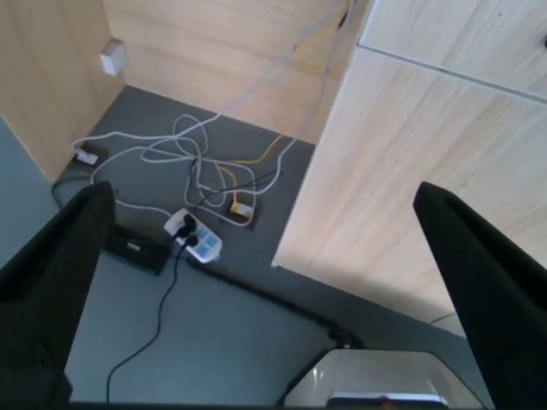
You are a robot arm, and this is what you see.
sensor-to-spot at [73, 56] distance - 0.987 m
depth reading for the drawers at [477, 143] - 0.518 m
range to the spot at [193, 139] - 1.197 m
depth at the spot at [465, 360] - 1.032 m
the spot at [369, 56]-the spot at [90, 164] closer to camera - the spot at [369, 56]
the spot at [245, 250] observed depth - 1.077 m
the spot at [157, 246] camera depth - 1.021 m
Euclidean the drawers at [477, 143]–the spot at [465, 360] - 0.729 m
